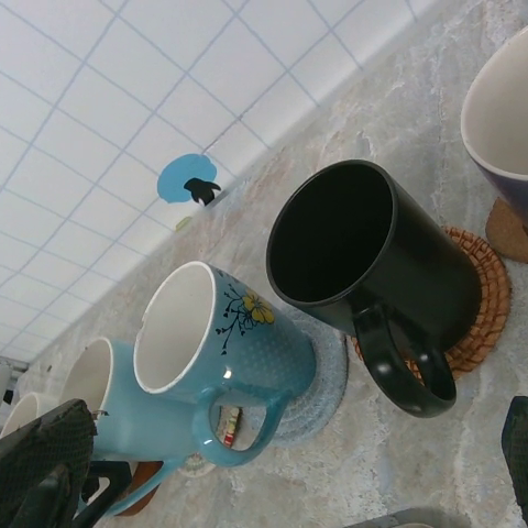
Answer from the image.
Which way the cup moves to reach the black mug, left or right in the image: right.
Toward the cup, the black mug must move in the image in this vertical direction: down.
